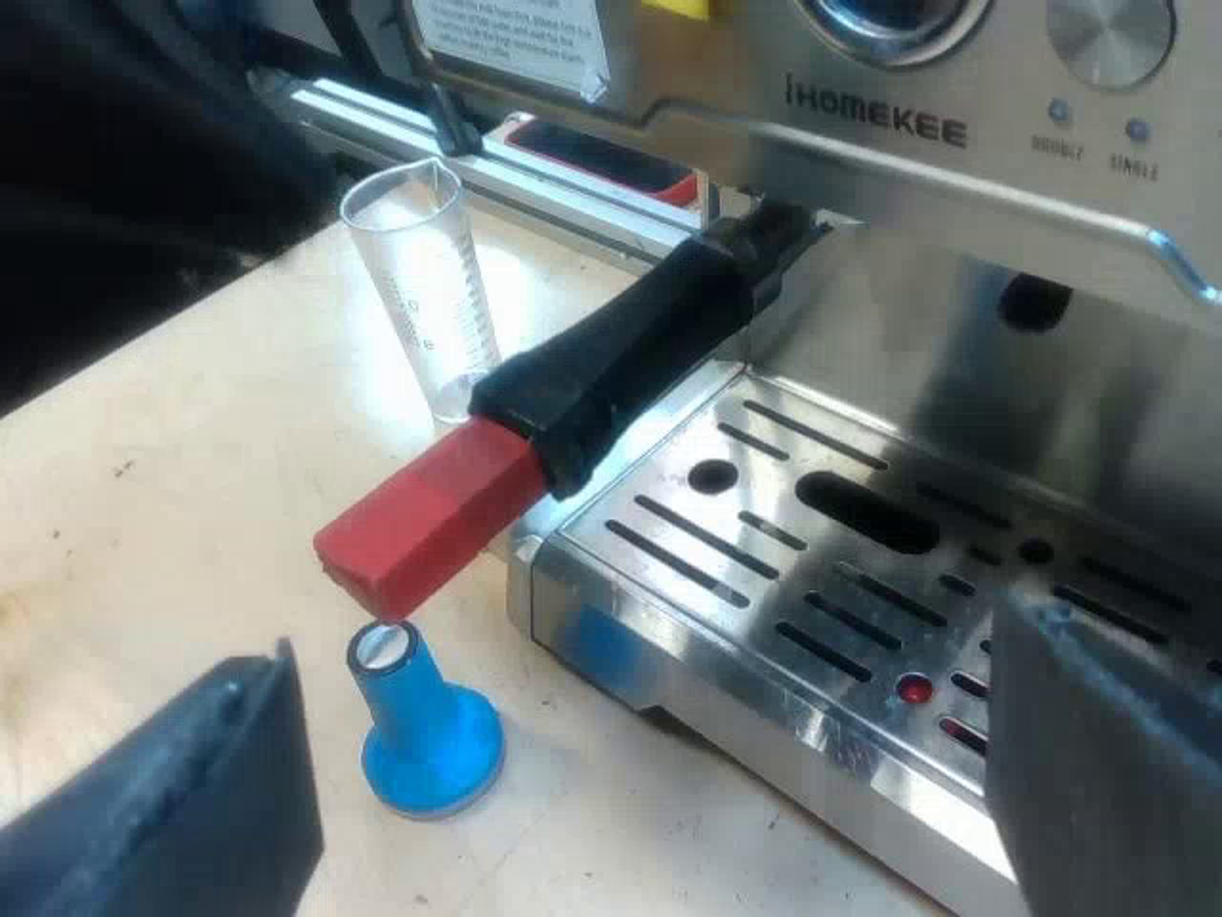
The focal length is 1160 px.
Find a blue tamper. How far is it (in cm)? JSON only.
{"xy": [424, 736], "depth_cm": 39.9}
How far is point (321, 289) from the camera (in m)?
0.69
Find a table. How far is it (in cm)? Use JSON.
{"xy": [172, 478], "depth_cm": 58.4}
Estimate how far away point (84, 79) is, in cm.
23.5
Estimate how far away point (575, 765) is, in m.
0.42
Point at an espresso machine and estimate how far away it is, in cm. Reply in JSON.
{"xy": [898, 115], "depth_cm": 21.2}
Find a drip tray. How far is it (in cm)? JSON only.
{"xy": [802, 554], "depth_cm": 40.0}
